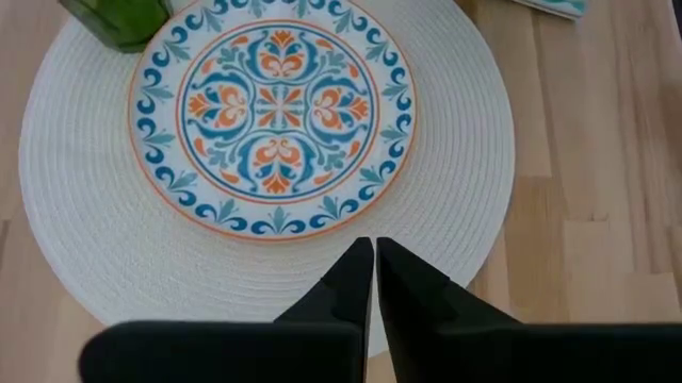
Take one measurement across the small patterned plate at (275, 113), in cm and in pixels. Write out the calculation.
Physical span ≈ 20.1 cm
Edges: (130, 119), (411, 119)
Span in pixels = 411 - 130 = 281 px
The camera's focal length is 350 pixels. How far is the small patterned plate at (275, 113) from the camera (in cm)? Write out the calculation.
Depth = focal length * physical span / span in pixels = 350 * 20.1 / 281 = 25.0 cm
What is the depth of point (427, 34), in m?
0.29
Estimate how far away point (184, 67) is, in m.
0.26
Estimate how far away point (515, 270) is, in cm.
25.4
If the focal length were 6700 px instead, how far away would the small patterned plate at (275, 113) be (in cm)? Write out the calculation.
Depth = focal length * physical span / span in pixels = 6700 * 20.1 / 281 = 479.3 cm
